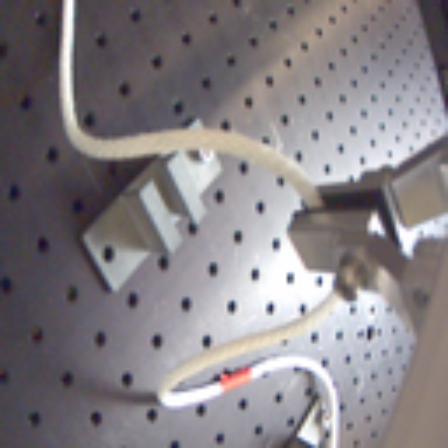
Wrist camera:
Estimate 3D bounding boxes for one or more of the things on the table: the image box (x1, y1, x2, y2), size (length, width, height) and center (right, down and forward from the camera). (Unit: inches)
gray metal bracket: [84, 150, 220, 290]; [3.4, 1.2, 1.1]; [-1.2, -0.3, 7.6] in

